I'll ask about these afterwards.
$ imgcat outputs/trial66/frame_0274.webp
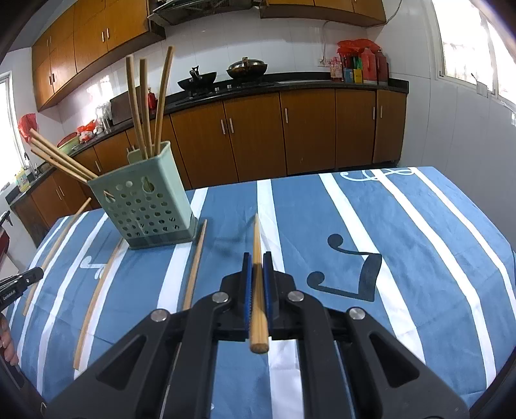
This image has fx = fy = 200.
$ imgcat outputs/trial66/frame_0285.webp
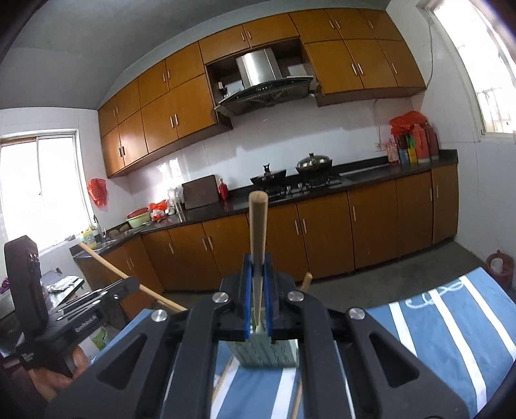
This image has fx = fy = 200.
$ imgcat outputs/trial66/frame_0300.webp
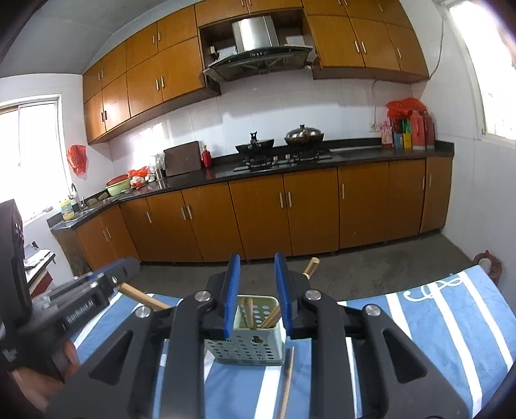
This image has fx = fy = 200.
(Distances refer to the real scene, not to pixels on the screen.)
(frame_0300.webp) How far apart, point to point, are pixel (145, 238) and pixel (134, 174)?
78.5 cm

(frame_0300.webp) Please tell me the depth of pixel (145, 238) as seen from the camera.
166.0 cm

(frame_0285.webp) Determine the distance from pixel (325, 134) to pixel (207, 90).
117.6 cm

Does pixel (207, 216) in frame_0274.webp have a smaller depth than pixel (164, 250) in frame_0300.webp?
Yep

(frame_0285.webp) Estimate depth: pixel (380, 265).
143.5 cm

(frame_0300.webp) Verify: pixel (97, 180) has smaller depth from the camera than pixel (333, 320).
Nope

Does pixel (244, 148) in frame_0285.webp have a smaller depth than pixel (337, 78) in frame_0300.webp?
Nope

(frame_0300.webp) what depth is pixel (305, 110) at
161.8 cm

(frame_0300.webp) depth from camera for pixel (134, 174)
189.7 cm

